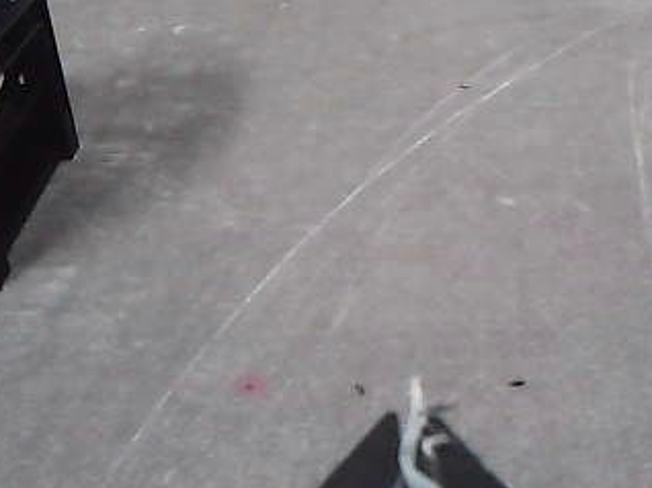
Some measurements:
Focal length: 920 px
How much farther from the viewer is the spot at pixel (265, 19) than the spot at pixel (314, 363) in centimetres?
Approx. 28.4 cm
Distance of the spot at pixel (253, 212) from the lens in centimetres?
Approx. 40.6 cm
What's the depth to the spot at pixel (128, 259) in centimetres?
Approx. 38.1 cm
Q: distance between the spot at pixel (226, 97) and the spot at pixel (245, 259) in centimetres?
Approx. 15.8 cm
Looking at this photo, is the spot at pixel (544, 347) or the spot at pixel (226, 97) farther from where the picture was taken?
The spot at pixel (226, 97)
